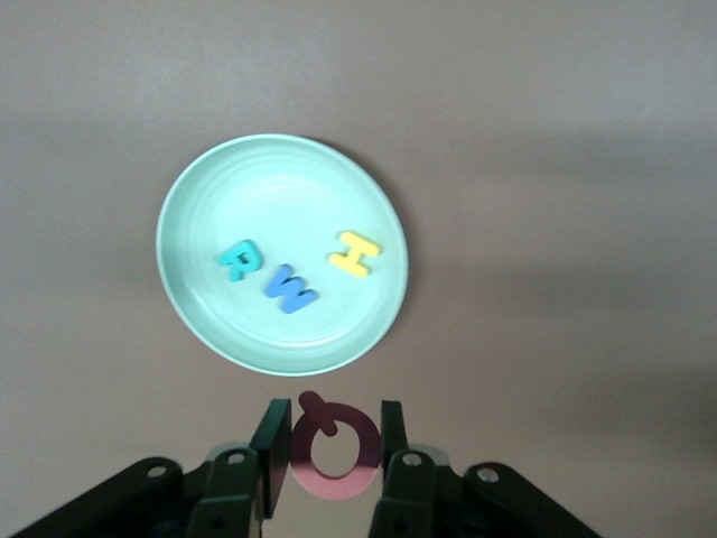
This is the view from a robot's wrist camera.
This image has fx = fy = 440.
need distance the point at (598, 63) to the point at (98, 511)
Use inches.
About 14.1 inches

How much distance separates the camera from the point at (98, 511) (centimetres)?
About 9.3 centimetres

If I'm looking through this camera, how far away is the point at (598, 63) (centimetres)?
About 29.6 centimetres

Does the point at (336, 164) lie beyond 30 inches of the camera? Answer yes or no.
No

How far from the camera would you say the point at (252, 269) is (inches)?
About 14.2 inches

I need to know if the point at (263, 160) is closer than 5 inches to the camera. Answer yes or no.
No

